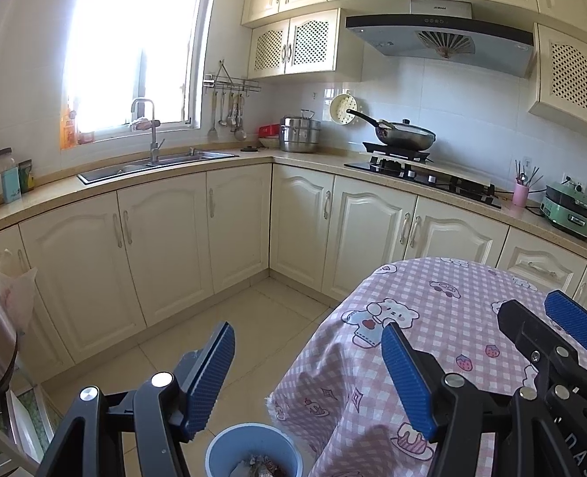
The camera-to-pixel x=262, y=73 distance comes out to 1.70 m.
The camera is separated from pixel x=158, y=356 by 1.09 m.
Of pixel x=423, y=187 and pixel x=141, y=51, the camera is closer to pixel x=423, y=187.
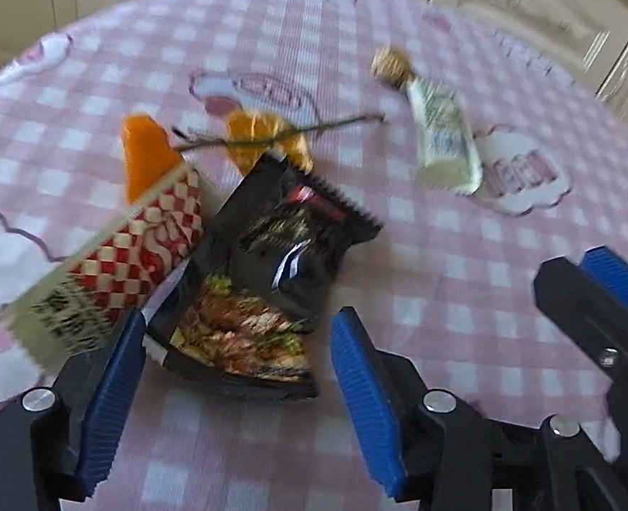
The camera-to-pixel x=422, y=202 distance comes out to 0.20 m.
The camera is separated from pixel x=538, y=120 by 0.27 m.
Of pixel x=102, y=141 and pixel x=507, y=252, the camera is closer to pixel x=102, y=141.
